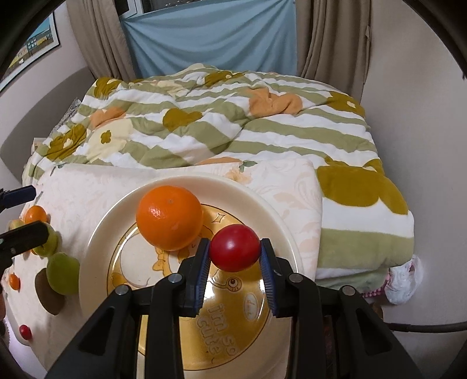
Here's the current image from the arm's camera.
On the screen, which way vertically is the small red fruit seen at (234, 249) from the plate seen at (234, 331)? Up or down?
a: up b: down
a: up

Is the small red fruit seen at (234, 249) less than 48 millimetres wide from edge to edge?
a: No b: Yes
b: Yes

